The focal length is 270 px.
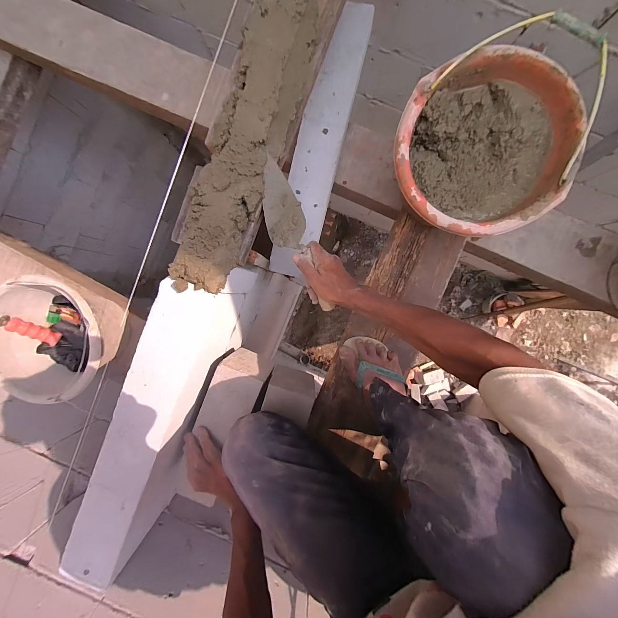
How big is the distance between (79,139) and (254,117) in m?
1.65

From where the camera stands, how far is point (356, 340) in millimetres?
620

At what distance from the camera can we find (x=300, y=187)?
1.959 feet

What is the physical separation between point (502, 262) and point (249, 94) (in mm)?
679

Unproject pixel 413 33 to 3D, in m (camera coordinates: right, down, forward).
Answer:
(0.273, -0.723, 0.696)

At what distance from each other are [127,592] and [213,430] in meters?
0.33

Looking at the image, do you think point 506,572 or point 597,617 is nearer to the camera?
point 597,617

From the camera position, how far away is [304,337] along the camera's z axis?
2451 mm

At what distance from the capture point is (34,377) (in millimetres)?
576

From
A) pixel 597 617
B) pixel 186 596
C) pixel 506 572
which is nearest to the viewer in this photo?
pixel 597 617

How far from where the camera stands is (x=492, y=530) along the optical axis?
0.17m

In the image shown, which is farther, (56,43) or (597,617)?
(56,43)

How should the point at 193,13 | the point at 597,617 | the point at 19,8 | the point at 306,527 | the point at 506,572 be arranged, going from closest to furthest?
the point at 597,617
the point at 506,572
the point at 306,527
the point at 19,8
the point at 193,13

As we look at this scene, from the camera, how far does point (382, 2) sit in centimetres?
64.8

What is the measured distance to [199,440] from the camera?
1.687ft

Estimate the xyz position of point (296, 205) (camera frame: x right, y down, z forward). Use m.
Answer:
(-0.023, -0.192, 0.493)

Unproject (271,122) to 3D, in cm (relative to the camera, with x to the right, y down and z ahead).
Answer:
(-5.9, -29.2, 41.6)

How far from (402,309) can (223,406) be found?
1.286ft

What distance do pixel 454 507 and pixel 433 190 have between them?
1.540 ft

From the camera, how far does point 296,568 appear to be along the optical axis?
0.39m

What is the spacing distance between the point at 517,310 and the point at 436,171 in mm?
1912

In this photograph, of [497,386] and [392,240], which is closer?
[497,386]

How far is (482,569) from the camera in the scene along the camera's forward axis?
165 mm
